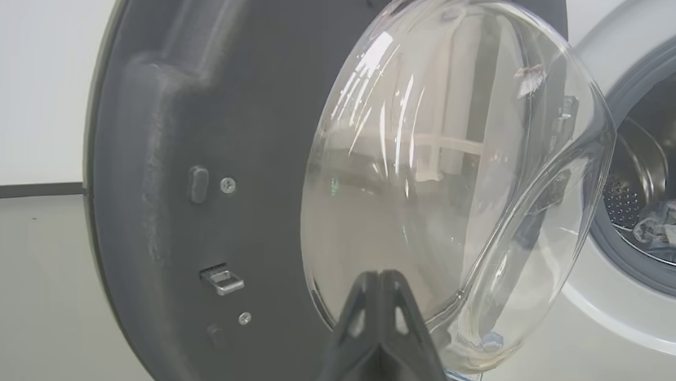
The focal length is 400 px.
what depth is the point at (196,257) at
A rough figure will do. Its depth is about 19cm.
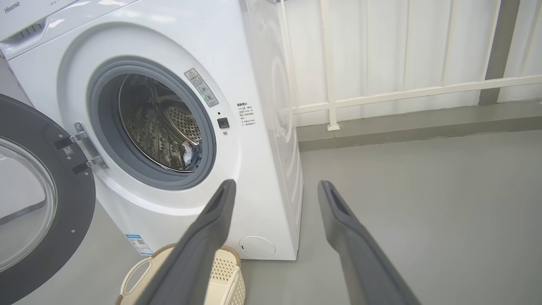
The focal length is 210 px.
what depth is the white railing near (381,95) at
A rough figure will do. Its depth is about 119cm.
